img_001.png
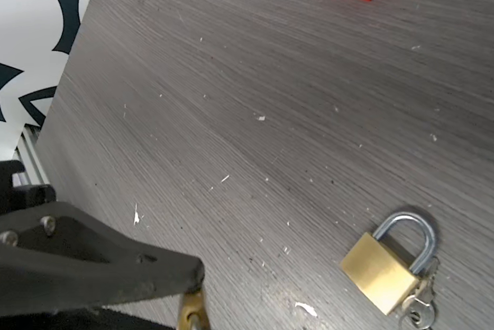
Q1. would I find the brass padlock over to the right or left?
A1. right

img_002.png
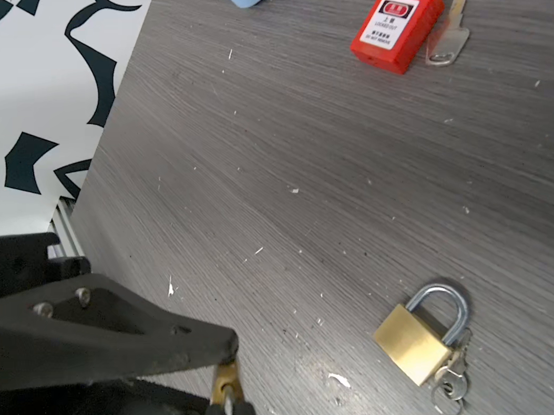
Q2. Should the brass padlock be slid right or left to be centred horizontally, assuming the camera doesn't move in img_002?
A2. left

